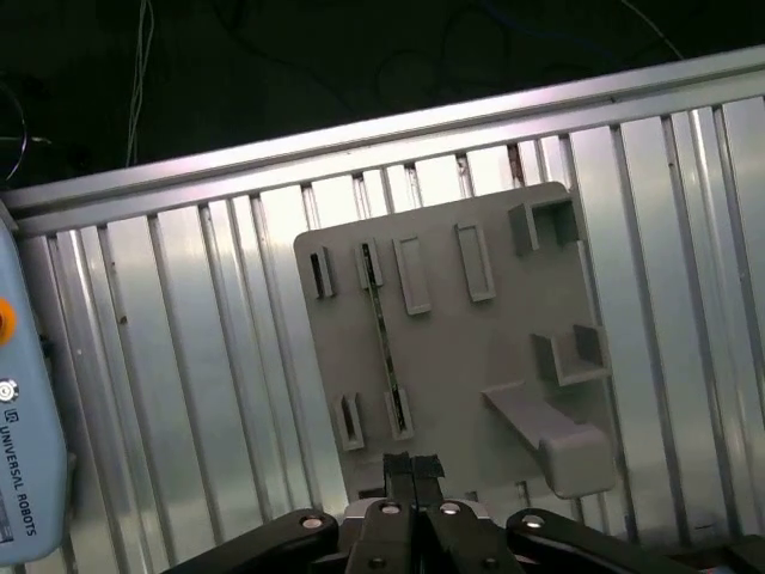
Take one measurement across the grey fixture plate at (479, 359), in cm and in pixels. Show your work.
Physical size ≈ 23.1 cm
Edge pixels: (433, 207), (491, 502)
Size in pixels = √((491 − 433)² + (502 − 207)²) = 301 px
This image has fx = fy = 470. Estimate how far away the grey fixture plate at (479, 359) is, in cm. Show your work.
Distance = focal length × physical size / size in pixels = 470 × 23.1 / 301 = 36.1 cm
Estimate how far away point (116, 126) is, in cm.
117.9
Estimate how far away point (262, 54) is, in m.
1.170
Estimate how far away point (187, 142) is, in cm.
117.7
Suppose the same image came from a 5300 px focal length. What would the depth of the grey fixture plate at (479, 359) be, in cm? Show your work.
Distance = focal length × physical size / size in pixels = 5300 × 23.1 / 301 = 406.7 cm
